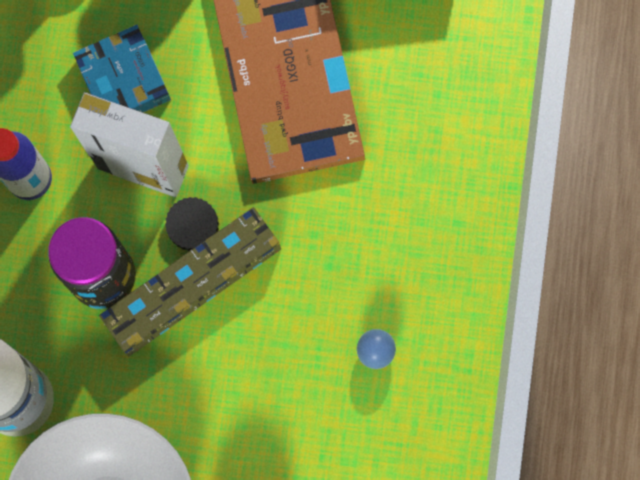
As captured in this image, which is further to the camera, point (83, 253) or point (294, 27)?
point (294, 27)

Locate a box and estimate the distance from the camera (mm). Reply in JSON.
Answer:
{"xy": [123, 71], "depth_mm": 2067}

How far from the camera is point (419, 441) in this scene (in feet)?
6.57

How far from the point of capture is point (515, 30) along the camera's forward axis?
208.7cm

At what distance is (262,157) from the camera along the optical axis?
80.69 inches

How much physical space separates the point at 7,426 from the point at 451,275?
1.553 ft

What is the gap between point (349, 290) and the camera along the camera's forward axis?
2.04 metres

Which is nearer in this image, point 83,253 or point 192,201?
point 83,253

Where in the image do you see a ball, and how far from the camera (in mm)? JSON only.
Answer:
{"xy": [376, 349], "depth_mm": 1984}

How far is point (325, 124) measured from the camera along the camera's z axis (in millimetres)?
2054

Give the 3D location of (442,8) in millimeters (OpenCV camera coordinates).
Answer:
(129, -244, 2095)

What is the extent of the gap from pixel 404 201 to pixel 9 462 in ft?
1.59

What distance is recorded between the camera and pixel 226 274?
200.7 centimetres

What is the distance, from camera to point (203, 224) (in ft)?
6.70

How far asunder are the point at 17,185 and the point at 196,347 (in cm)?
24.5

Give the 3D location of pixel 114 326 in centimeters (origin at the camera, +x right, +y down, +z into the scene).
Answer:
(-20.7, 8.7, 200.1)

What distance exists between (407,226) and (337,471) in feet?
0.86

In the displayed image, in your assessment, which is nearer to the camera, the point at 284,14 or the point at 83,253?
the point at 83,253

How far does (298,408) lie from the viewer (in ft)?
6.61
